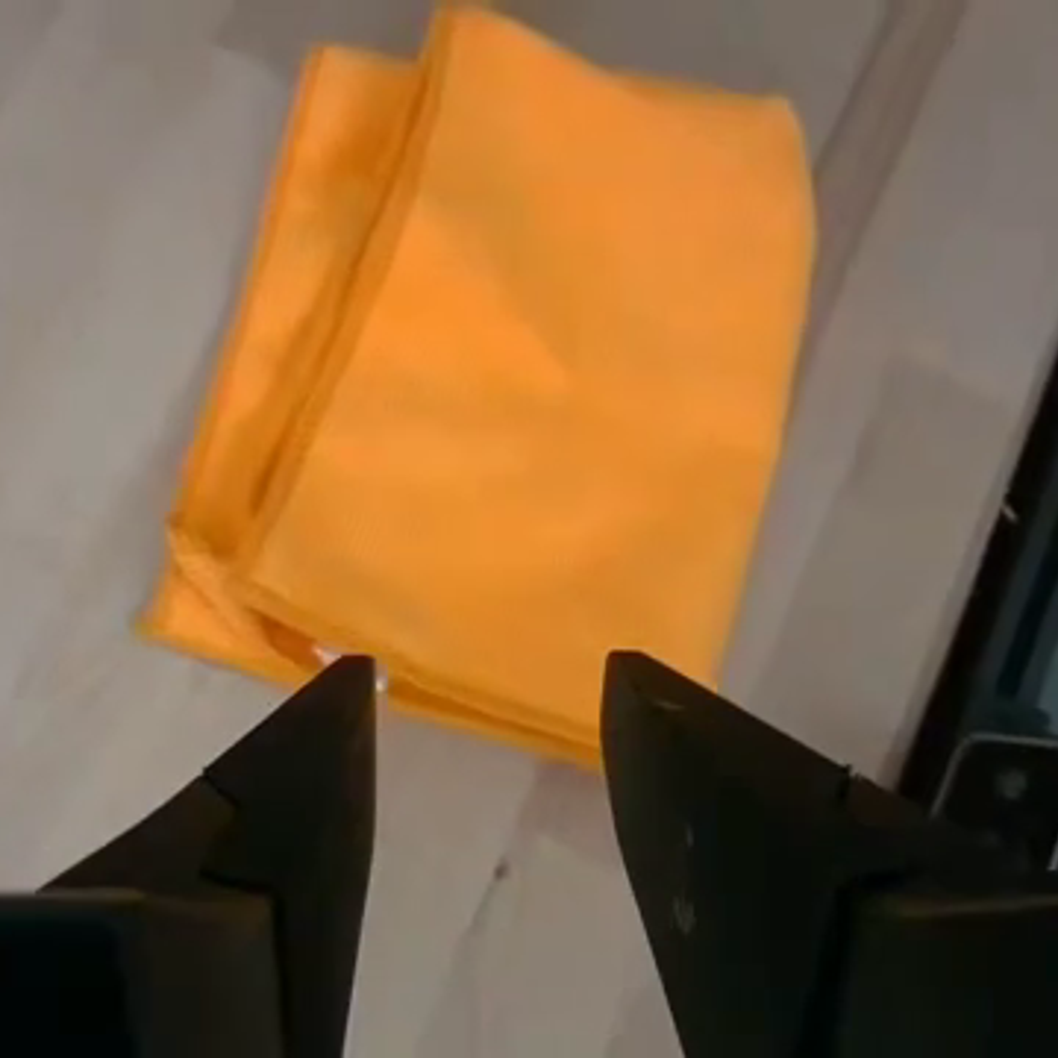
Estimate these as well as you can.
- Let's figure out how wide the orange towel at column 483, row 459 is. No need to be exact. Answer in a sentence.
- I'd estimate 16 cm.
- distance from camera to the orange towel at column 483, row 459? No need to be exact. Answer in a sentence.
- I'd say 28 cm.
